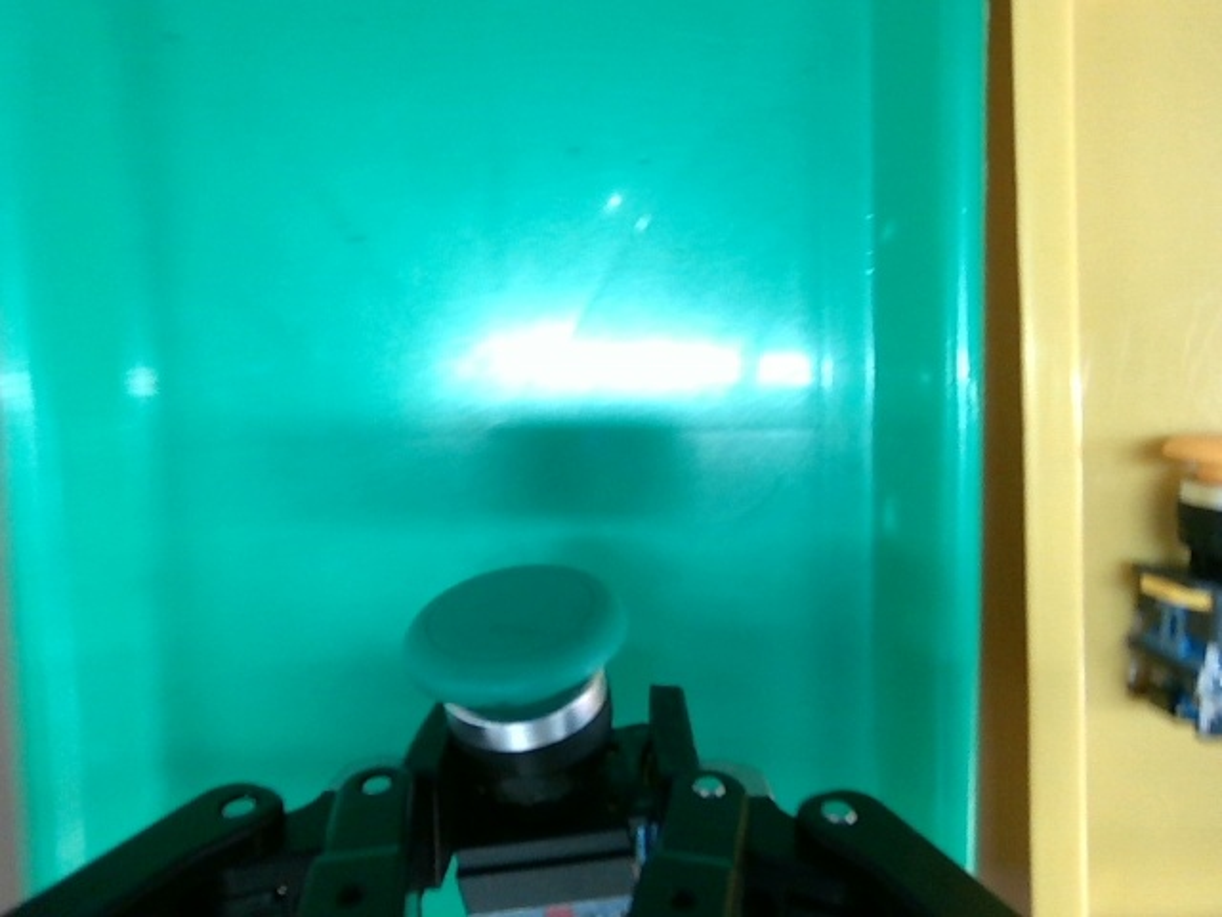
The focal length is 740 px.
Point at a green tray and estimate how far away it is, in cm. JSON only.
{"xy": [405, 297], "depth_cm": 20.8}
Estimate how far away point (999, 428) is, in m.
0.196
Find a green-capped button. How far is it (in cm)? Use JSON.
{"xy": [510, 639], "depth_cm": 12.7}
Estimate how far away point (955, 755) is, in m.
0.196
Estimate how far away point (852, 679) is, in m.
0.215
